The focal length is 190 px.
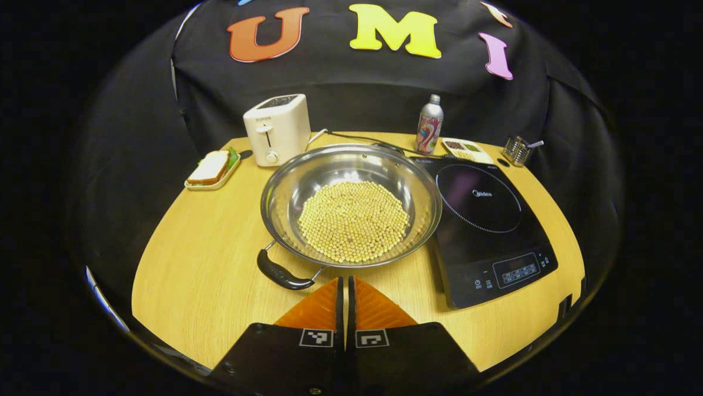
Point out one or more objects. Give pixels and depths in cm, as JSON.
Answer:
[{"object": "black induction cooktop", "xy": [488, 221], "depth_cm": 25.0}, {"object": "small tray", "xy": [210, 187], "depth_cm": 35.7}]

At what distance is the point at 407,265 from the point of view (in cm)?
24.1

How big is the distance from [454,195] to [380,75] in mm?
567

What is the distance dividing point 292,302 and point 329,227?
0.465 ft

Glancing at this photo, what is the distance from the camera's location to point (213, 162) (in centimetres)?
38.8

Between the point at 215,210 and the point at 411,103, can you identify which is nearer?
the point at 215,210

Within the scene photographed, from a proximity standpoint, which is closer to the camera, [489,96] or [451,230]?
[451,230]

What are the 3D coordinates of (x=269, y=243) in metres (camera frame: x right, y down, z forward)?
(-0.129, 0.080, 0.269)

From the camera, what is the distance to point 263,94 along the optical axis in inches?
21.18

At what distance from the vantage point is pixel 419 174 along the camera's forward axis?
0.298 metres

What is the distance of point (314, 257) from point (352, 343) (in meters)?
0.171

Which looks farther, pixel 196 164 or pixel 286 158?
pixel 196 164

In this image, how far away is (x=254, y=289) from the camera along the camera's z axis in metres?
0.206

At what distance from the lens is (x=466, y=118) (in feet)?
2.042

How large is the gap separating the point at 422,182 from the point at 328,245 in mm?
185

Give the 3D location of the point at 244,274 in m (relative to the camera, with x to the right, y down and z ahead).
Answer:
(-0.155, 0.126, 0.222)

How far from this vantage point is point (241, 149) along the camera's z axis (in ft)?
1.685

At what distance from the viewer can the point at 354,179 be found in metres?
0.359
